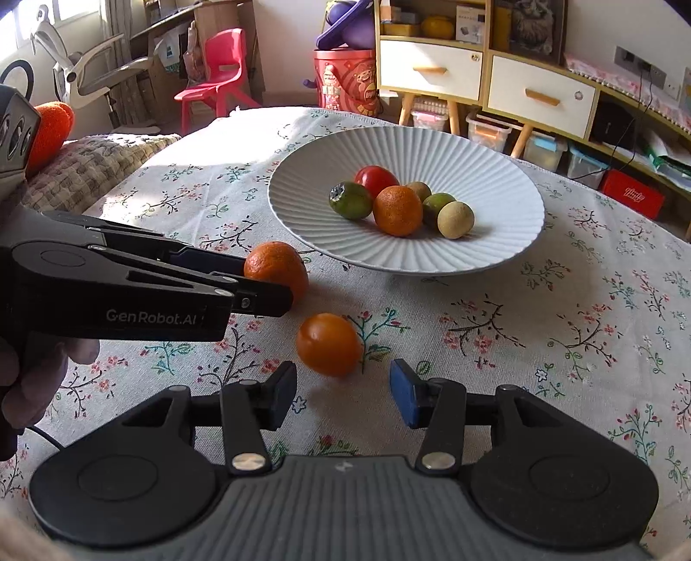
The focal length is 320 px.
Input: Considering the location of the large orange at 272,262, what displacement along the camera's left/right, up/down and forward/back would the green fruit at 349,197 need to reach it? Report lengths in meters. A rough figure will do. Positive means left and down and forward.
Output: [0.04, 0.05, -0.03]
Input: Determine if the green fruit at 349,197 sits right or left of the plate at 505,201 in the picture.
Output: left
Input: Using the plate at 505,201 as the anchor, say whether the red tomato at 375,178 is right or left of it in the image.
Output: left
Input: Does the smooth orange fruit at 327,341 come in narrower than 0.07m?
Output: yes
Input: Quick check: is the green fruit at 349,197 less than 0.075m wide?
Output: yes
